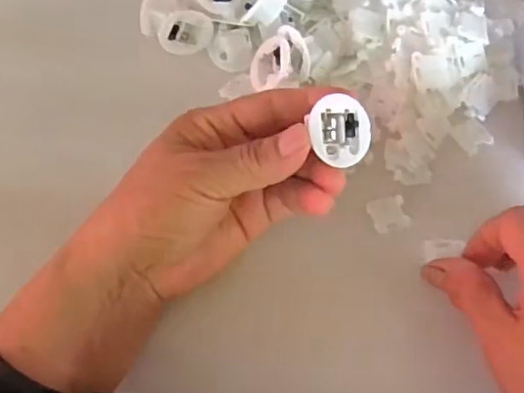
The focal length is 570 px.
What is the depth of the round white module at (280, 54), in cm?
33.6
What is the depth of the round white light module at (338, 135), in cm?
26.6
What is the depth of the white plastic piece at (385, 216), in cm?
32.2
